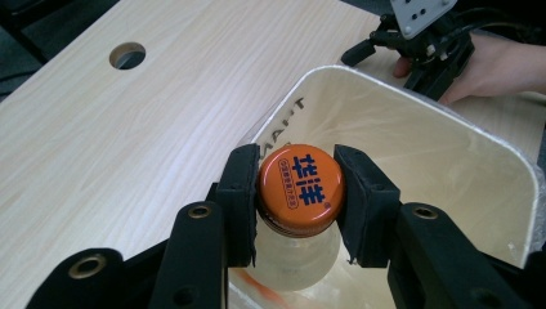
Let me know whether the surface at [178, 242] is farther from the camera than 4 centimeters. Yes or no?
Answer: Yes
Can you tell if the surface at [380, 88] is more than 40 centimeters away from the camera? Yes or no?
Answer: No
Length of the straight line joining the surface at [178, 242] and the surface at [423, 37]? Round it.
Answer: 28 centimeters
